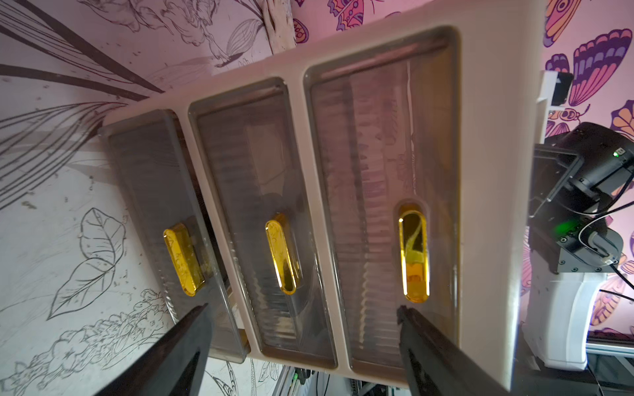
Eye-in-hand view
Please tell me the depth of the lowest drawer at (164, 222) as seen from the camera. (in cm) I'd estimate 16.3 cm.
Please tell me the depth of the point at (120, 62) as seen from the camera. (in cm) I'd estimate 18.4 cm.
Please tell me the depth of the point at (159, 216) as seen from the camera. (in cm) I'd estimate 16.3 cm.
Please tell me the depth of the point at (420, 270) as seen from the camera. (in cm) I'd estimate 11.3 cm.
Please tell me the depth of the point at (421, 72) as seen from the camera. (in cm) I'd estimate 9.3 cm.
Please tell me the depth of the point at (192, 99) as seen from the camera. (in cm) I'd estimate 12.7 cm.
